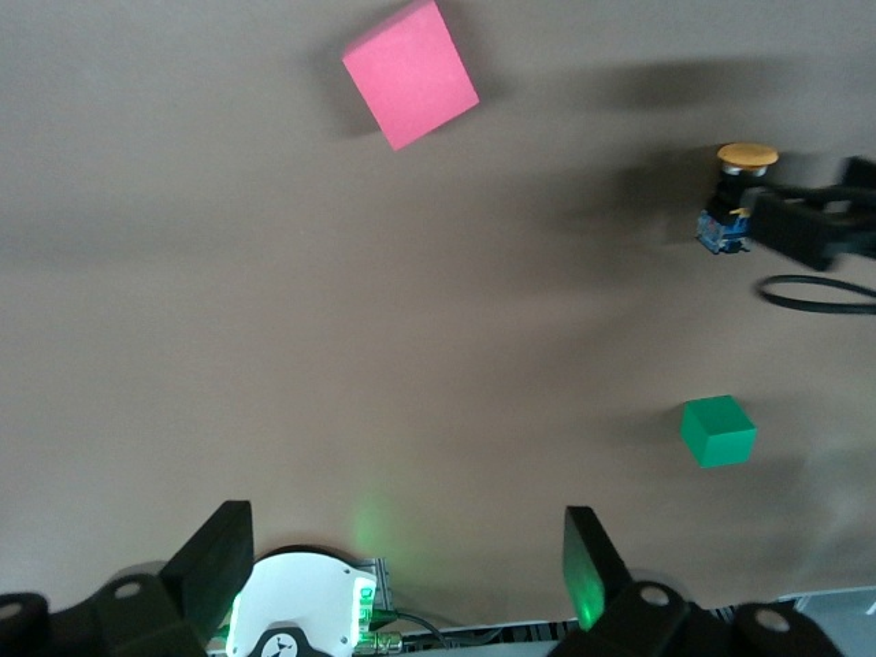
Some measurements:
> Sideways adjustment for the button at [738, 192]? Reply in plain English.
Best guess: 0.229 m right.
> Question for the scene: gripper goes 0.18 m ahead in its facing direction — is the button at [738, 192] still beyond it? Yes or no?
yes
